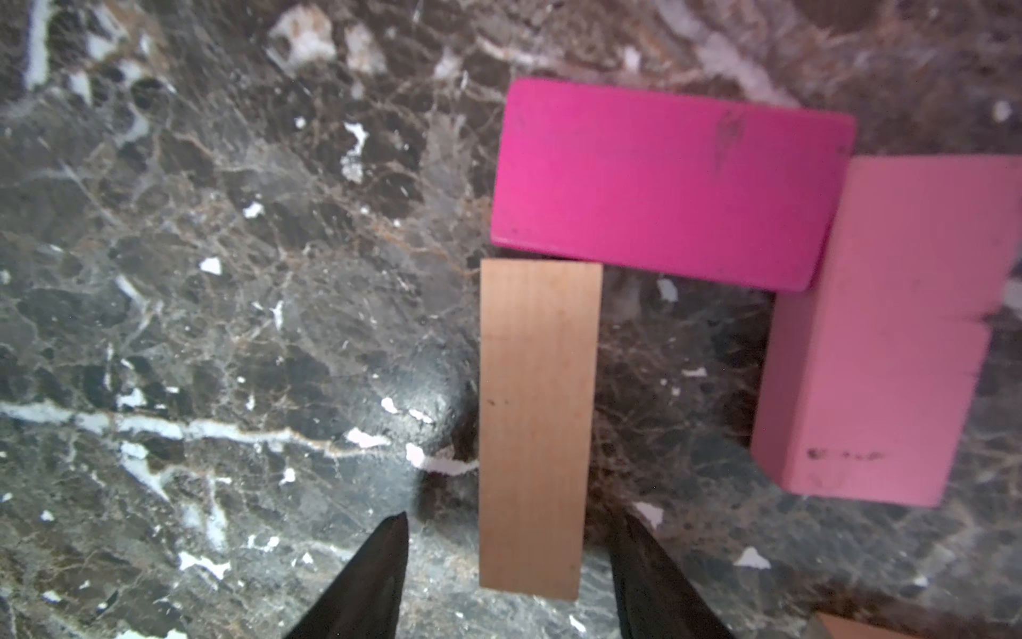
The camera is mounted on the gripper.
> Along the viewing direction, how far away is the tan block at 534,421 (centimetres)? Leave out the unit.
7.8
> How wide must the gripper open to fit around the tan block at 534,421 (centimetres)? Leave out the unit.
2.5
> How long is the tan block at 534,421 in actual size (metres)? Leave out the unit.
0.074
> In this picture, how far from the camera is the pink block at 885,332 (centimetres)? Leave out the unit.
6.5
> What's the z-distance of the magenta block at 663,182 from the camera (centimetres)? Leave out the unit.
6.6
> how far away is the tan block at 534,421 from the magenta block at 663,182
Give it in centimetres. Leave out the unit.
5.1
